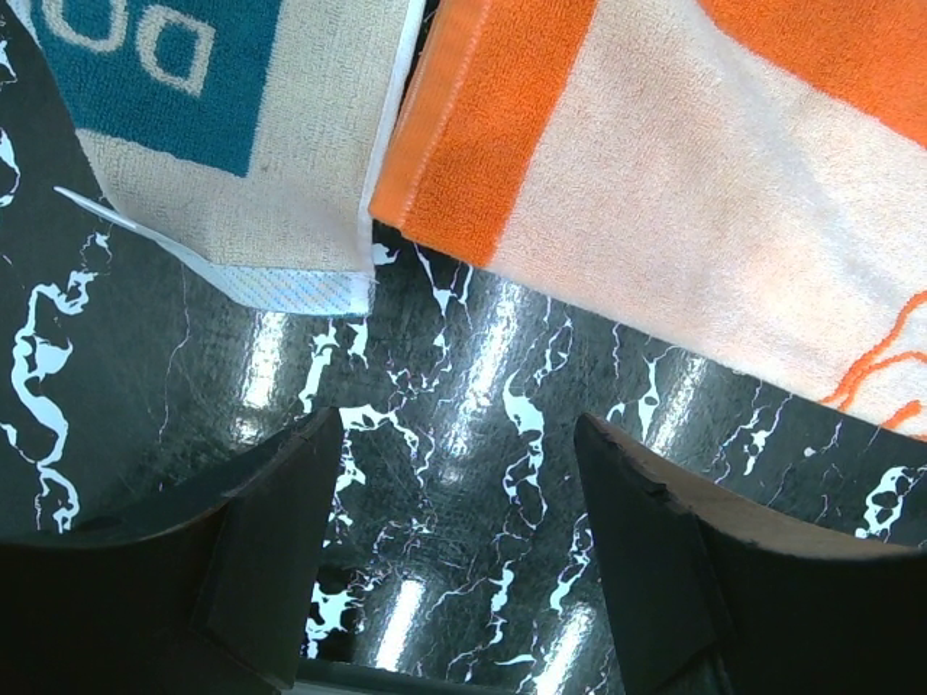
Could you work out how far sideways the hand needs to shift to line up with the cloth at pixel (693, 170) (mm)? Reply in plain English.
Measured sideways from the fingers, the position of the cloth at pixel (693, 170) is 94 millimetres right.
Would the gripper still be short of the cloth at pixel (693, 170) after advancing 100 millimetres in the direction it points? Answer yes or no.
Yes
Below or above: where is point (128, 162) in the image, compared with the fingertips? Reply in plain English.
In the image, point (128, 162) is above the fingertips.
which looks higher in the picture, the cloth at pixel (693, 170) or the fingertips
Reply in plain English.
The cloth at pixel (693, 170) is higher in the picture.
